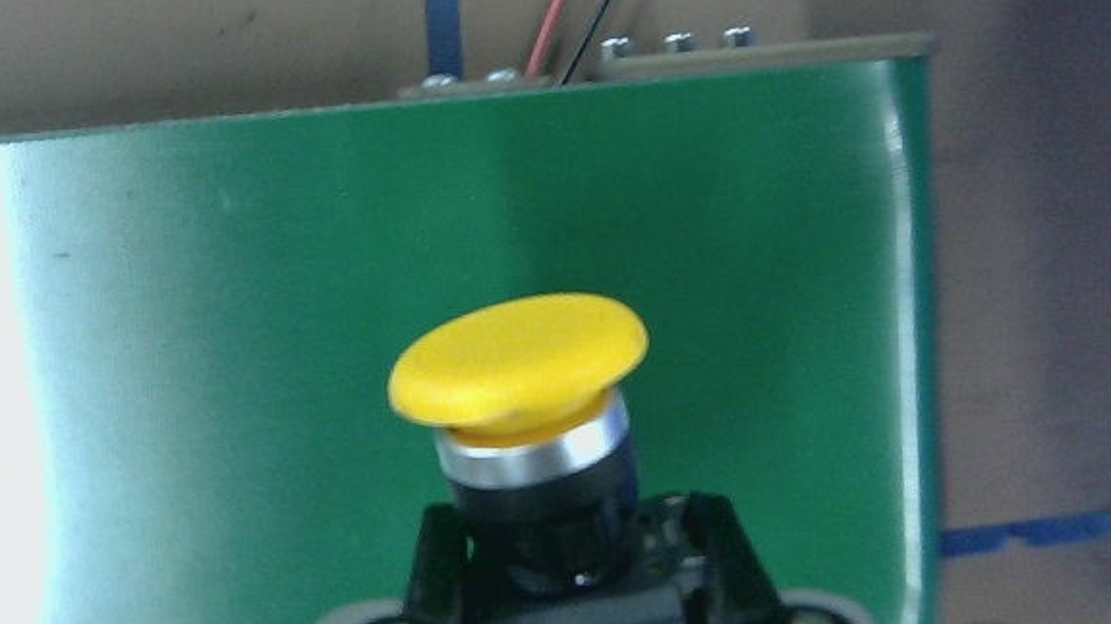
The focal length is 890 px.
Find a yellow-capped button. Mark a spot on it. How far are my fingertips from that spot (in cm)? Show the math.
Where the fingertips would meet: pixel (576, 559), depth ≈ 16.0 cm
Yellow-capped button: pixel (511, 373), depth ≈ 13.7 cm
Forward = object depth - fingertip depth = 13.7 - 16.0 = -2.3 cm
Right of the fingertips ≈ -1.2 cm
Down from the fingertips ≈ -3.7 cm
Straight-line distance = √(forward² + right² + down²) = √((-2.3)² + (-1.2)² + (-3.7)²) = 4.5 cm
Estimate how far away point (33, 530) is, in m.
0.198
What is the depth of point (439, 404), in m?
0.138
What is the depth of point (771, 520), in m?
0.215
